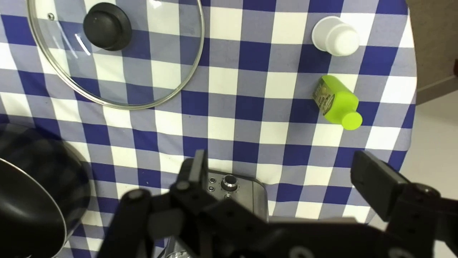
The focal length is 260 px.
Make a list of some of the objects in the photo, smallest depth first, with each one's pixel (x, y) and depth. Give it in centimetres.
1. white plastic cup: [331, 34], 31.1 cm
2. green bottle: [338, 104], 31.6 cm
3. black cooking pot: [45, 191], 39.0 cm
4. glass pot lid: [129, 54], 39.7 cm
5. blue checkered tablecloth: [247, 101], 42.0 cm

